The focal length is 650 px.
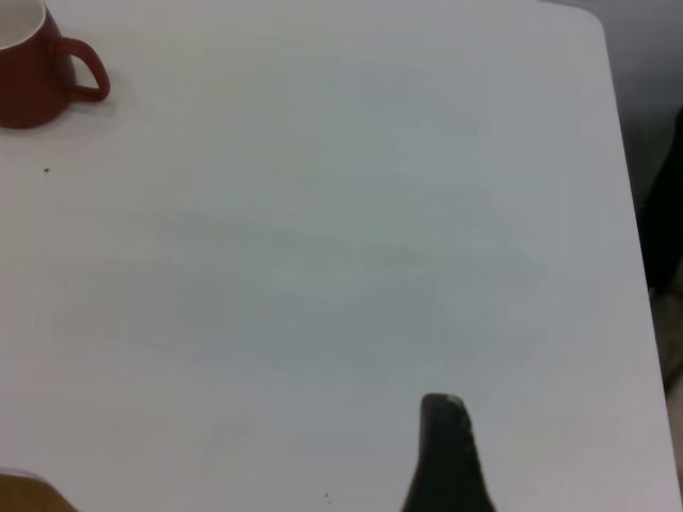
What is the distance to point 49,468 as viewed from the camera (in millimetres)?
402

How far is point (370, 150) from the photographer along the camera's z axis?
555 millimetres

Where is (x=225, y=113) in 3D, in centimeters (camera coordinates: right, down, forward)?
(-9.5, -12.7, 56.0)

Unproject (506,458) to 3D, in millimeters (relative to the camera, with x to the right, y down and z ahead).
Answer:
(113, 130, 432)

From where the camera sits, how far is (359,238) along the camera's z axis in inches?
20.02

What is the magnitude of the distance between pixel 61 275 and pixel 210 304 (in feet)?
0.36

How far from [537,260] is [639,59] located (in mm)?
380

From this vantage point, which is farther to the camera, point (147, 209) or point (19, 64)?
point (147, 209)

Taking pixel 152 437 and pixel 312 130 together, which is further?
pixel 312 130

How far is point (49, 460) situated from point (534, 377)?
325mm

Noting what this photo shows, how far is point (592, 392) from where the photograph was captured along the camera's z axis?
18.17 inches

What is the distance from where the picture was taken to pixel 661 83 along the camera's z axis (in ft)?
2.55

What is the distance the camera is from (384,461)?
1.388 feet

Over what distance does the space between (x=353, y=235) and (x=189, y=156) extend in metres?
0.15

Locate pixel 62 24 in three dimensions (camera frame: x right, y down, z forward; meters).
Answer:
(-0.247, -0.215, 0.593)

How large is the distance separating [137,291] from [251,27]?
0.29m

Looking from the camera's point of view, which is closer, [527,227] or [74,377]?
[74,377]

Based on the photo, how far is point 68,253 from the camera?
478 millimetres

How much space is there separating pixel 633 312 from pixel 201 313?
0.32 m

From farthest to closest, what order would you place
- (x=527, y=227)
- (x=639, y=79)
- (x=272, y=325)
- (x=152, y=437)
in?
(x=639, y=79) → (x=527, y=227) → (x=272, y=325) → (x=152, y=437)

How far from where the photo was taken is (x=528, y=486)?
16.69 inches

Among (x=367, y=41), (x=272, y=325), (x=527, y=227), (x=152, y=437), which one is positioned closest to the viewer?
(x=152, y=437)

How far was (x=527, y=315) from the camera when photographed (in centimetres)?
48.8
